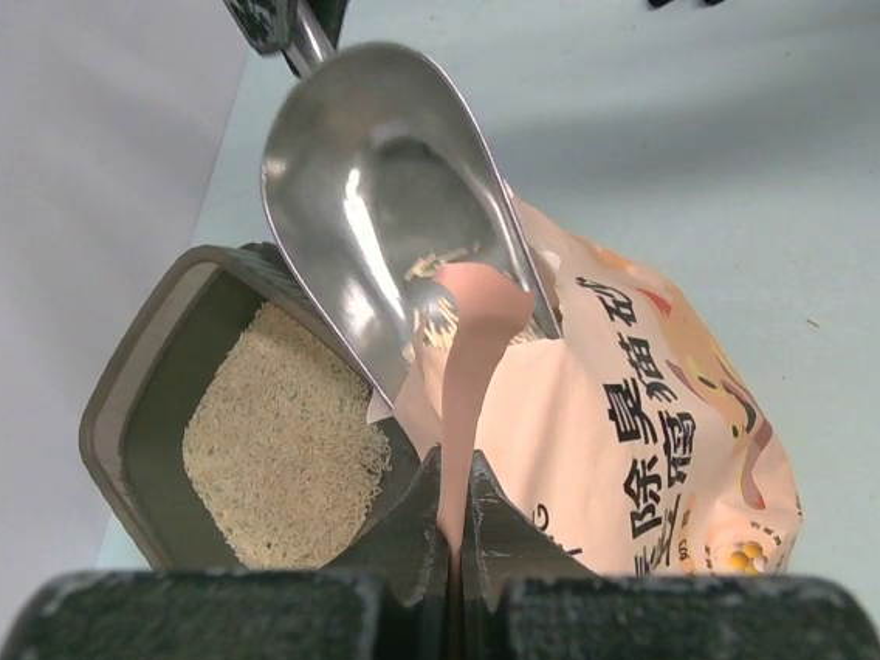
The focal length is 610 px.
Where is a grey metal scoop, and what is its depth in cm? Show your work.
Location: (383, 186)
Opposite edges: (274, 229), (486, 147)
Size in the image = sqrt((486 - 274)^2 + (229 - 147)^2) = 227 px
True size: about 7.9 cm
Distance from the camera = focal length * true size / size in the image = 610 * 7.9 / 227 = 21.2 cm
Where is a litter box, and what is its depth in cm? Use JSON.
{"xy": [161, 367], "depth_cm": 54.6}
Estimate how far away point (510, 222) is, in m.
0.210
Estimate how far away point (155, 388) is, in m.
0.551
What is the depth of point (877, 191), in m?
0.356
